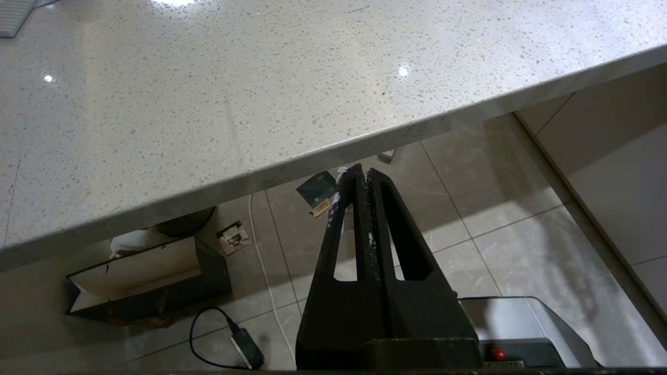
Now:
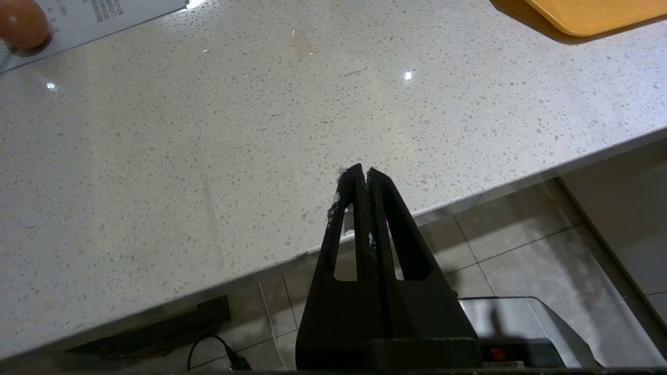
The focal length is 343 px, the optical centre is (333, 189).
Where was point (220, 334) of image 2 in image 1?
[221, 306]
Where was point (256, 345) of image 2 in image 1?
[257, 316]
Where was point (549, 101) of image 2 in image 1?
[531, 33]
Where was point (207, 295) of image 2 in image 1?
[228, 189]
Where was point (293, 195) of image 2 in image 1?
[304, 106]
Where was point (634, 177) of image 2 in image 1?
[620, 150]
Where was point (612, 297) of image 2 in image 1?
[600, 270]
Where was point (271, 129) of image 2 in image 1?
[284, 54]
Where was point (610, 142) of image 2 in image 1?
[585, 65]
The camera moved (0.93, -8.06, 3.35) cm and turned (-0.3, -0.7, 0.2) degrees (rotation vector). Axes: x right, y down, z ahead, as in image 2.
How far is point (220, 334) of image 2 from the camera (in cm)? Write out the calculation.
In image 1: (221, 306)
Lens distortion: small
Without the rotation = (221, 306) rotated by (0.3, 0.7, -0.2) degrees = (226, 304)
Disparity in y = 304 - 334 = -30 px
Pixels from centre = 304 - 189 = 115 px
Depth = (focal length * move down - pixels from centre * move ahead) / disparity = (343 * (-8.06) - 115 * 3.35) / (-30) = (-2764.58 - 385.25) / (-30) = -3149.83 / (-30) = 105.0 cm
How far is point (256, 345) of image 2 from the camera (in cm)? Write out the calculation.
In image 1: (257, 316)
Lens distortion: small
Without the rotation = (257, 316) rotated by (0.3, 0.7, -0.2) degrees = (262, 314)
Disparity in y = 314 - 345 = -31 px
Pixels from centre = 314 - 189 = 125 px
Depth = (focal length * move down - pixels from centre * move ahead) / disparity = (343 * (-8.06) - 125 * 3.35) / (-31) = (-2764.58 - 418.75) / (-31) = -3183.33 / (-31) = 102.7 cm
